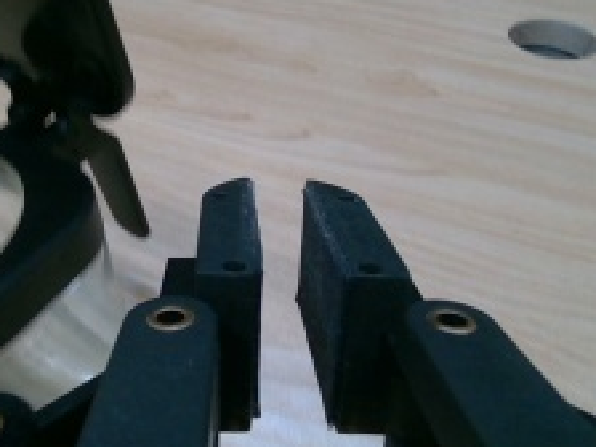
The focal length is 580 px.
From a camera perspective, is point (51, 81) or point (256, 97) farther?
point (256, 97)

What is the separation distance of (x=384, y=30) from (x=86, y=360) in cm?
26.9

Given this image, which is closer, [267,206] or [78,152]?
[78,152]

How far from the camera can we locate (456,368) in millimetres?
65

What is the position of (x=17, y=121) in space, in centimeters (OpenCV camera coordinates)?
(-7.7, -2.8, 14.9)

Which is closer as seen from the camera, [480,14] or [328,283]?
[328,283]

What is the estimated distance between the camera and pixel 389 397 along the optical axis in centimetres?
8.2

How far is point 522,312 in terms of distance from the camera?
0.217 metres

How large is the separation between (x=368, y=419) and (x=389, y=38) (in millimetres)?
309

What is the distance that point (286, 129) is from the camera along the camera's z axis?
290mm

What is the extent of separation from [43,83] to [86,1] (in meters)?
0.039

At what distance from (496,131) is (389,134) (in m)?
0.051

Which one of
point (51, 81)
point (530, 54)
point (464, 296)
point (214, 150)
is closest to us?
point (51, 81)

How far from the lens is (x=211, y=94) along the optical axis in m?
0.311

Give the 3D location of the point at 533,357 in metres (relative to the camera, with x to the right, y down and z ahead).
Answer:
(0.078, 0.045, 0.204)

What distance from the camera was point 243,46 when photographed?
1.143 ft

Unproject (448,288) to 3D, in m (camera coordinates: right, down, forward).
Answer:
(0.055, 0.024, 0.223)

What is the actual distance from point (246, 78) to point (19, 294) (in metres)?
0.230

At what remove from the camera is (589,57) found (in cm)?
34.5

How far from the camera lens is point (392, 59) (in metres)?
0.340

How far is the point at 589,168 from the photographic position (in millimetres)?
275

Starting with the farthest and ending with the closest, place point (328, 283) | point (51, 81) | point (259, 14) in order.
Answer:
point (259, 14)
point (51, 81)
point (328, 283)

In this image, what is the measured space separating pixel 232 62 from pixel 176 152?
0.087m
